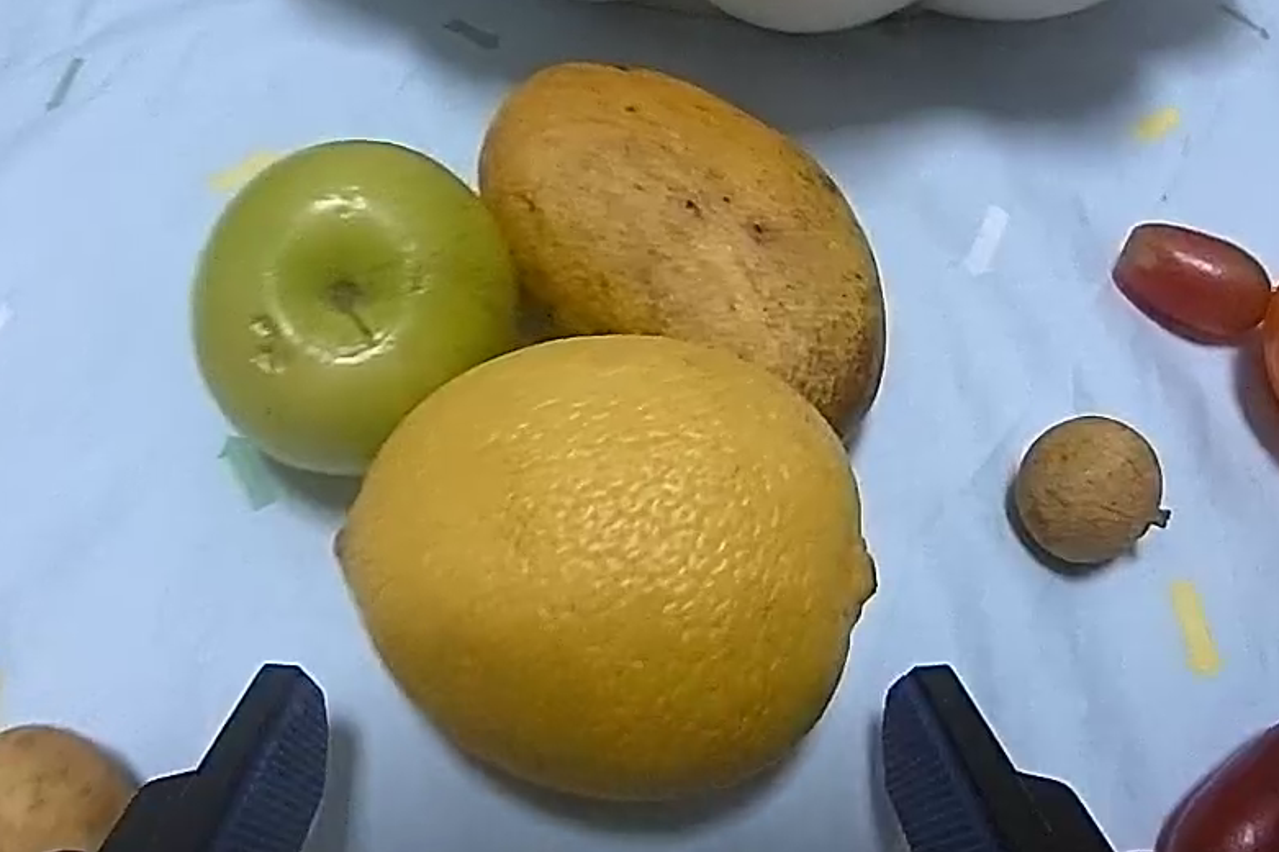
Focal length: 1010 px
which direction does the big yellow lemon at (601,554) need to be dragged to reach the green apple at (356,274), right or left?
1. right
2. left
2
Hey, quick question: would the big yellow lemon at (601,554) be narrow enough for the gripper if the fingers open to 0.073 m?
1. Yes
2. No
1
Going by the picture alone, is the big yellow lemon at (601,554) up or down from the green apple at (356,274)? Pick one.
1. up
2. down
2
